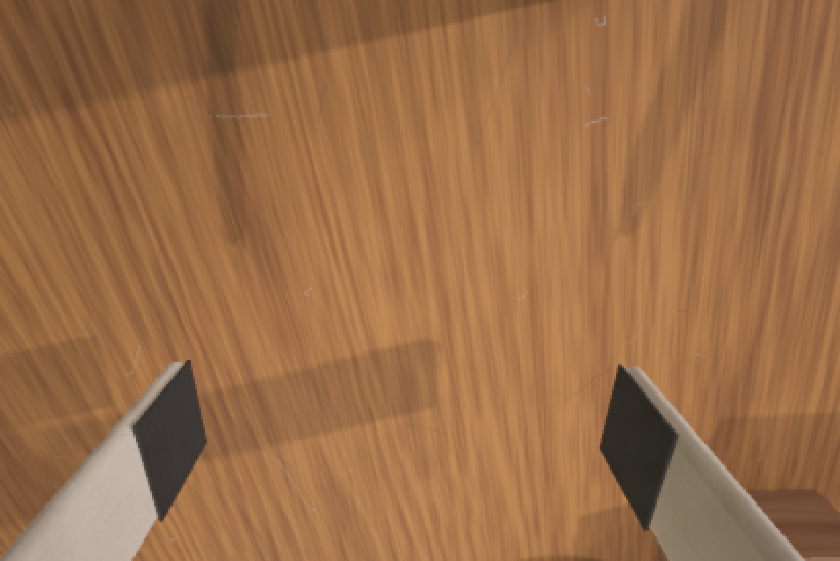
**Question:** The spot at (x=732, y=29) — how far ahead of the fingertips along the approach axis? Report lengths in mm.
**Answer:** 35 mm

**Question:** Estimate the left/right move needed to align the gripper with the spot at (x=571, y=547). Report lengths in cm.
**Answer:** 6.3 cm to the right

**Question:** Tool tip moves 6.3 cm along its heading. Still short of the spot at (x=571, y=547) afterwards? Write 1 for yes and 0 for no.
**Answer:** 0

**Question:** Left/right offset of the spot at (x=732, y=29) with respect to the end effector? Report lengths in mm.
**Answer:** 71 mm to the right

